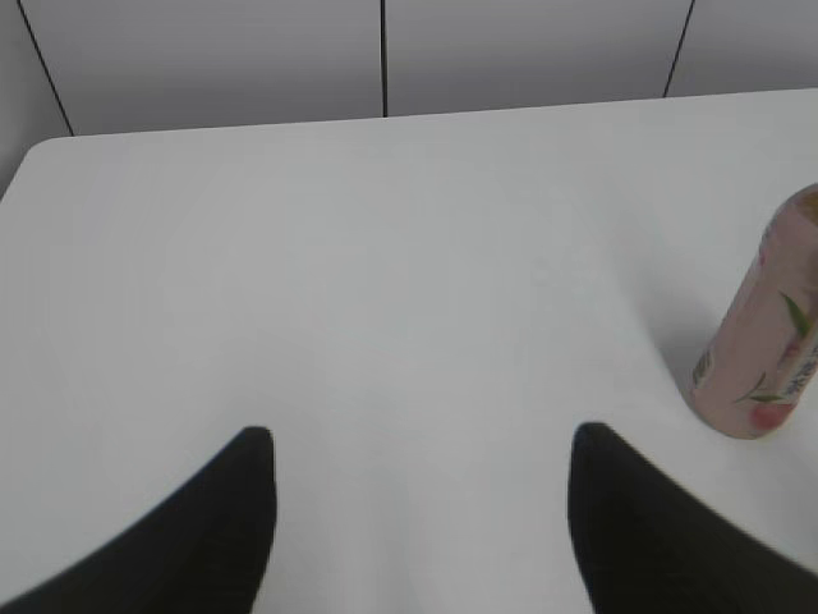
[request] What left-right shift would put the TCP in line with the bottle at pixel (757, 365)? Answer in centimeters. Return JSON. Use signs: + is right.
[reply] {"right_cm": 20.4}
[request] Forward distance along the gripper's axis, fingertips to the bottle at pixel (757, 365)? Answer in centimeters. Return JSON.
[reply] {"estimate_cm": 24.0}
